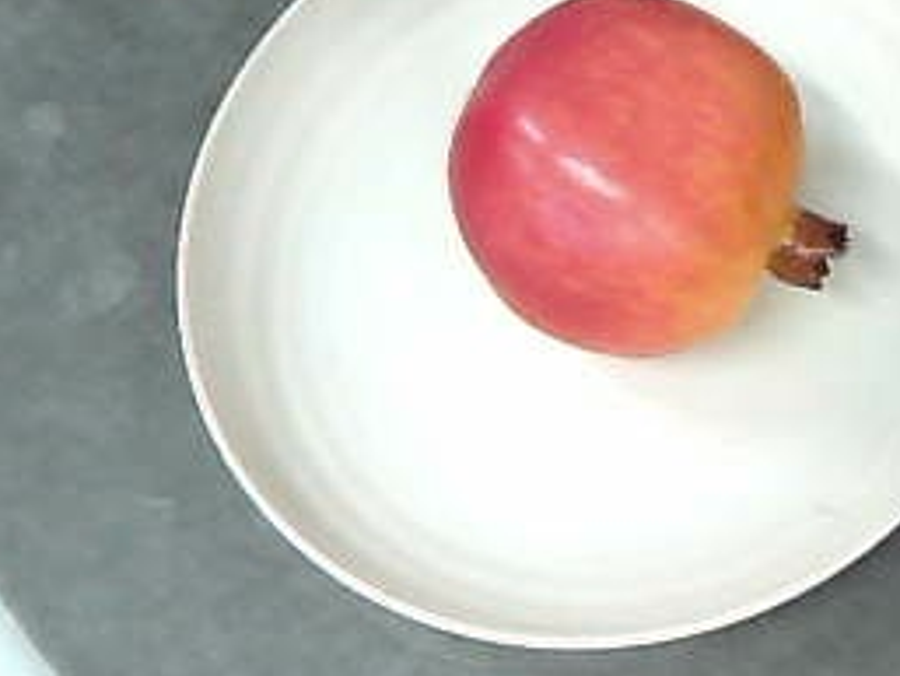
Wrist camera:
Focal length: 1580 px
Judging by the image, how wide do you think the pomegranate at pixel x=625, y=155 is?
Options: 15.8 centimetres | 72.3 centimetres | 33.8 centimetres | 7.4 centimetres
7.4 centimetres
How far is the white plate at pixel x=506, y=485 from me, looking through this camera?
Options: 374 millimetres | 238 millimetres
374 millimetres
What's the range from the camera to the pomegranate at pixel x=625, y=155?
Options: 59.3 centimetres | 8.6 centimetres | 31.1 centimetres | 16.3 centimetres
31.1 centimetres
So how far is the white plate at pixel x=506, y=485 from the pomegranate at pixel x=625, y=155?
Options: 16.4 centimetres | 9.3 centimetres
9.3 centimetres
